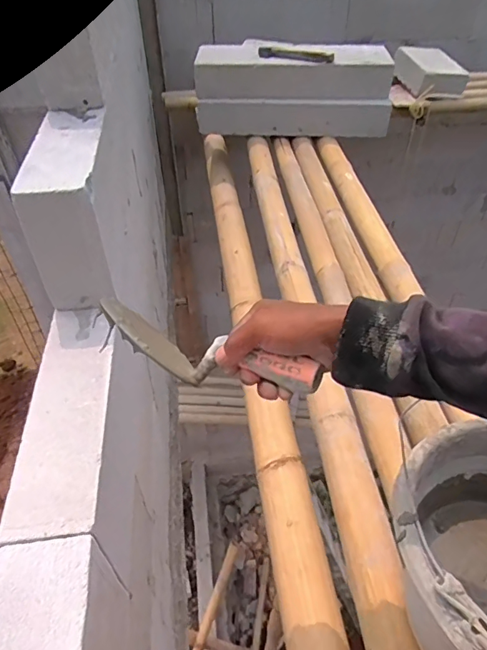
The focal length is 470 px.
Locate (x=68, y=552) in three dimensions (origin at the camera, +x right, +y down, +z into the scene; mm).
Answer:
(-173, 225, 461)

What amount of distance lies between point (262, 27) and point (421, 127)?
2.621 feet

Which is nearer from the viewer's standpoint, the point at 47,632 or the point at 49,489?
the point at 47,632

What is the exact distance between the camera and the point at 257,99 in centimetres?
142.7

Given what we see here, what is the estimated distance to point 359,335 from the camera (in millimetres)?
363

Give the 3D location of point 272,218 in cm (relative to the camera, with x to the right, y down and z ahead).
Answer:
(7.3, -26.9, 117.8)

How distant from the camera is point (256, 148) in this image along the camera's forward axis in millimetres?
1459

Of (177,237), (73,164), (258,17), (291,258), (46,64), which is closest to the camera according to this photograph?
(73,164)

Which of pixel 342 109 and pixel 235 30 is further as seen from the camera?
pixel 235 30

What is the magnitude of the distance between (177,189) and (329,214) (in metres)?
1.488

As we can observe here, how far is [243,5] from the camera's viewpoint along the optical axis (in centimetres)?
191.6

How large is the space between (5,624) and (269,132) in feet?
4.630

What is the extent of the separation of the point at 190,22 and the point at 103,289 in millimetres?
1735

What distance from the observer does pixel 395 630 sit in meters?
0.534

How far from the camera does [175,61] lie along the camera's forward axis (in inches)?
79.14

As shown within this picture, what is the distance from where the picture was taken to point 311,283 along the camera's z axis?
3.322 ft

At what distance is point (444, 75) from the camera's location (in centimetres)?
176.3

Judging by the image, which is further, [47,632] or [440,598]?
[47,632]

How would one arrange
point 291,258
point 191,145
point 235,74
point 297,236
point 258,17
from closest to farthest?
point 291,258 < point 297,236 < point 235,74 < point 258,17 < point 191,145

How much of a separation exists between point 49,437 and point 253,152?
114.5 centimetres

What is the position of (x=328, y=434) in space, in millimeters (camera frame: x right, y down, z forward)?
(133, 170, 726)

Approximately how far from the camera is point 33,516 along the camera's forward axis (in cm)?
48.8

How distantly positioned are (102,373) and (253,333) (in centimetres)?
31.3
